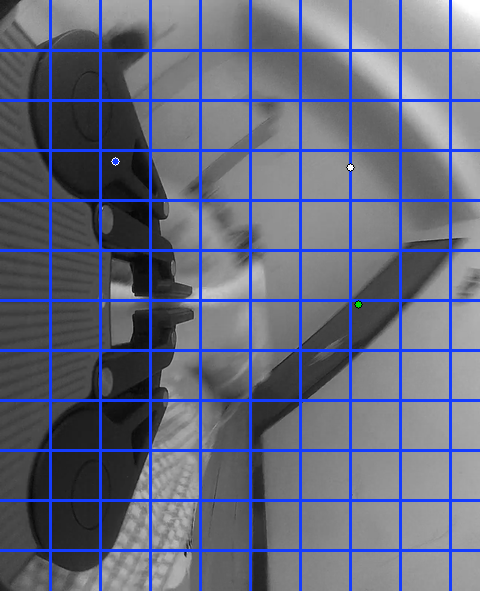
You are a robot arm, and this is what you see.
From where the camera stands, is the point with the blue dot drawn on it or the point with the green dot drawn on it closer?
the point with the blue dot drawn on it
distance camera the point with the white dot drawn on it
It's roughly 2.30 meters from the lens.
